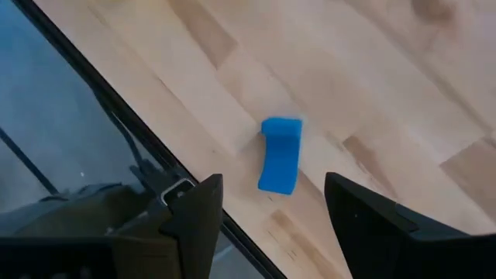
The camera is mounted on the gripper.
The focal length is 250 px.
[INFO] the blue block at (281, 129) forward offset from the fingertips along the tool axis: 4.2 inches
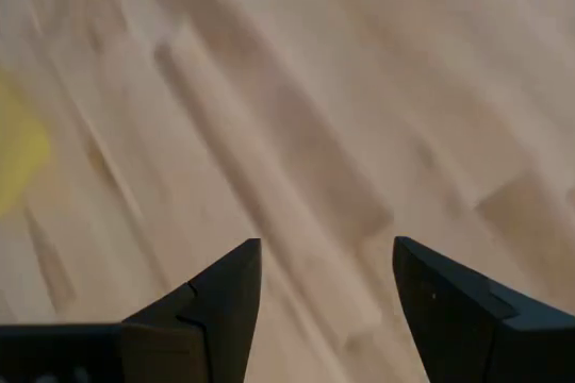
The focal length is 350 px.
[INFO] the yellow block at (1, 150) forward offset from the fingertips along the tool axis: 7.4 inches
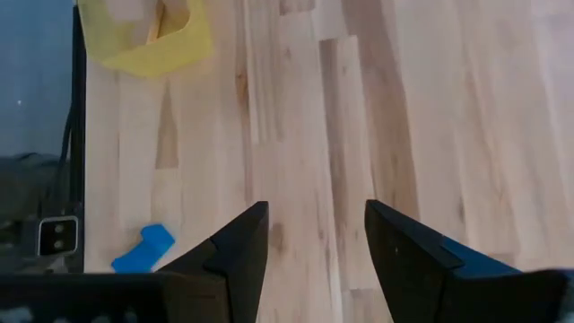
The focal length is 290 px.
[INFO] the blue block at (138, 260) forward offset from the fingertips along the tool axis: 6.7 inches
